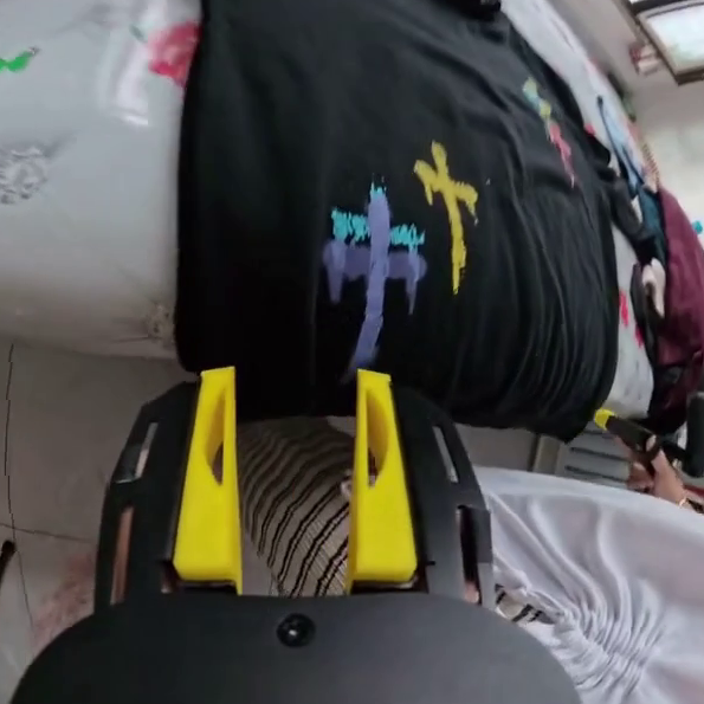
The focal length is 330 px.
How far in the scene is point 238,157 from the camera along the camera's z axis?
14.2 cm

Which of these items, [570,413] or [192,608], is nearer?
[192,608]

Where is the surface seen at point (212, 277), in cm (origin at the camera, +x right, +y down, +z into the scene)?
(-6.5, -3.6, 14.7)

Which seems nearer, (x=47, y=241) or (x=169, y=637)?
(x=169, y=637)

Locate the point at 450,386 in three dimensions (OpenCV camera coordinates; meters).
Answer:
(0.078, 0.026, 0.257)

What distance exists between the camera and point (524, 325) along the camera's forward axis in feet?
0.91

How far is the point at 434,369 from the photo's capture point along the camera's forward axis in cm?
23.7

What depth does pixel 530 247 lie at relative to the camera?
0.28 metres

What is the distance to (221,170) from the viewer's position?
13.9 centimetres

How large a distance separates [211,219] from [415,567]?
0.16 meters

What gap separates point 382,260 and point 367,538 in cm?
15.6

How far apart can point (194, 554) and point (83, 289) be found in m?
0.14

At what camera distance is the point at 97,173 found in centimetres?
11.7

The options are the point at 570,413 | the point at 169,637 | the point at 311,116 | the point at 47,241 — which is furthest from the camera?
the point at 570,413

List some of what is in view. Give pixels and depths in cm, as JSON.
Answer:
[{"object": "black patterned hoodie", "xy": [395, 185], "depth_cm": 19.6}]

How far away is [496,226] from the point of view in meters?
0.26

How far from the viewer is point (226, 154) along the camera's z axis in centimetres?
14.0

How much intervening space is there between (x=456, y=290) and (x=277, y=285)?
128 mm
